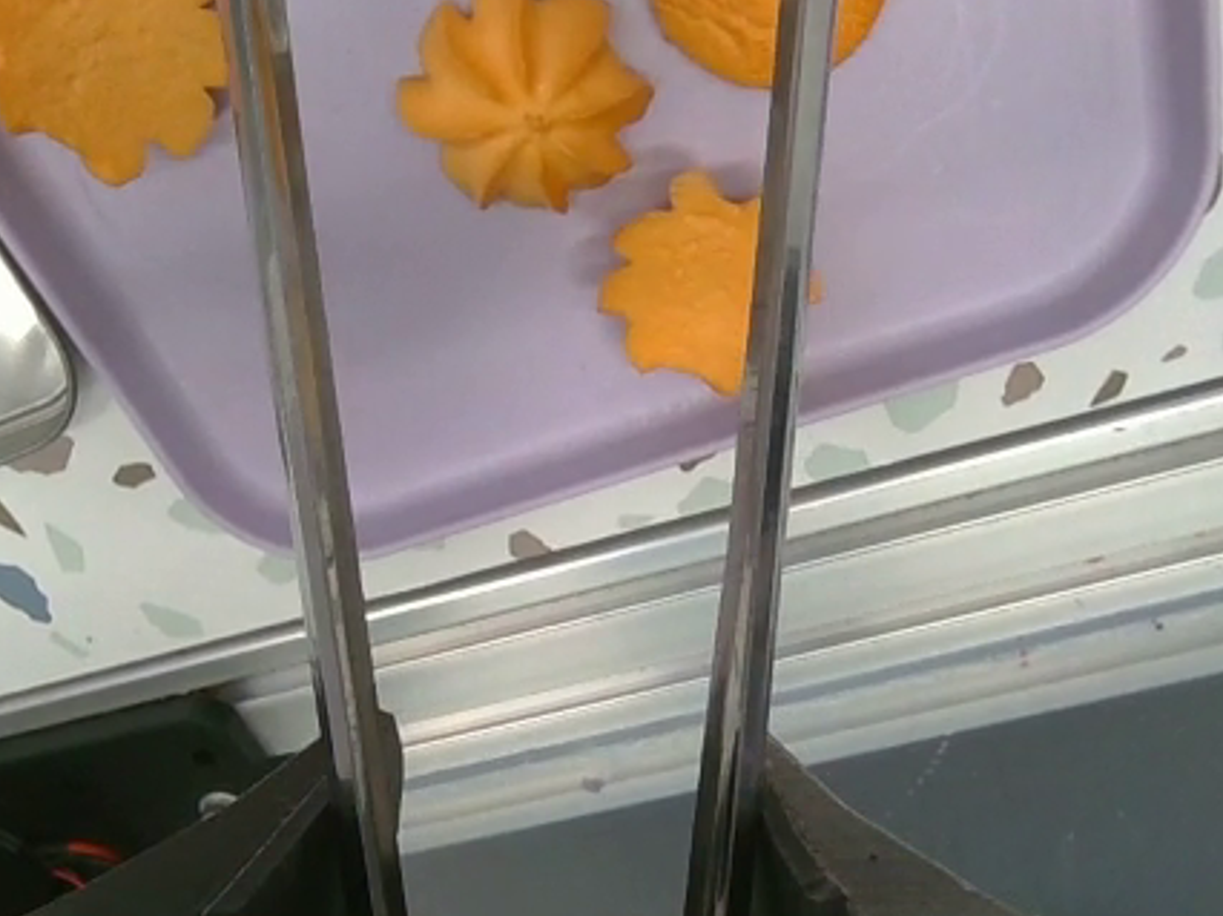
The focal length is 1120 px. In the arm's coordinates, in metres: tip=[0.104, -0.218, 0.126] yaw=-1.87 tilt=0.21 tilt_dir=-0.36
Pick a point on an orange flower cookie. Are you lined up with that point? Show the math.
Orange flower cookie: at (523, 93)
Where the gripper would land: (565, 359)
Offset right in the picture: about -0.006 m
Offset up in the picture: about 0.058 m
Picture right, in the arm's axes = (cos(yaw), sin(yaw)) = (cos(-1.87), sin(-1.87)) = (-0.295, -0.956)
Picture up, in the arm's axes = (-sin(yaw), cos(yaw)) = (0.956, -0.295)
Move = offset right * picture right + offset up * picture up = -0.006 * (-0.295, -0.956) + 0.058 * (0.956, -0.295) = (0.057, -0.011) m
Target = tip + move = (0.104, -0.218) + (0.057, -0.011) = (0.161, -0.229) m
Length of the move = sqrt(0.057^2 + (-0.011)^2) = 0.058 m
Lined up (within 0.02 m)? 0.058 >= 0.02, so no
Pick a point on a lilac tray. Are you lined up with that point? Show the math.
Lilac tray: at (1020, 122)
Where the gripper would land: (565, 359)
Offset right in the picture: about 0.087 m
Offset up in the picture: about 0.050 m
Picture right, in the arm's axes = (cos(yaw), sin(yaw)) = (cos(-1.87), sin(-1.87)) = (-0.295, -0.956)
Picture up, in the arm's axes = (-sin(yaw), cos(yaw)) = (0.956, -0.295)
Move = offset right * picture right + offset up * picture up = 0.087 * (-0.295, -0.956) + 0.050 * (0.956, -0.295) = (0.022, -0.098) m
Target = tip + move = (0.104, -0.218) + (0.022, -0.098) = (0.126, -0.316) m
Length of the move = sqrt(0.022^2 + (-0.098)^2) = 0.100 m
Lined up (within 0.02 m)? 0.100 >= 0.02, so no
